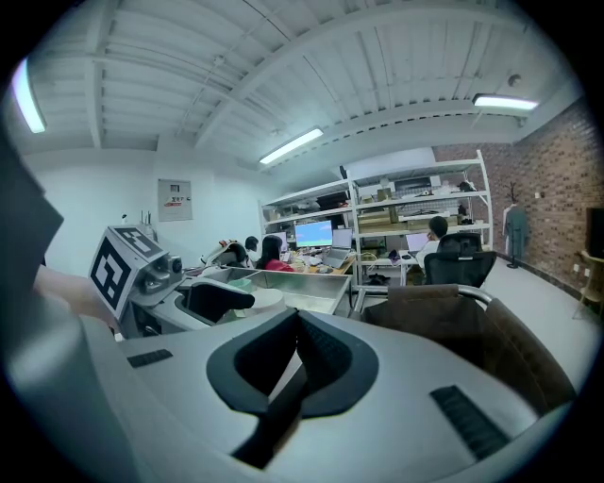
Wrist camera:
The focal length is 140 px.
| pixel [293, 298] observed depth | 43cm. |
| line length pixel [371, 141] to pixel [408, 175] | 98cm. |
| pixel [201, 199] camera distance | 185cm. |
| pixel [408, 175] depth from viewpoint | 171cm. |
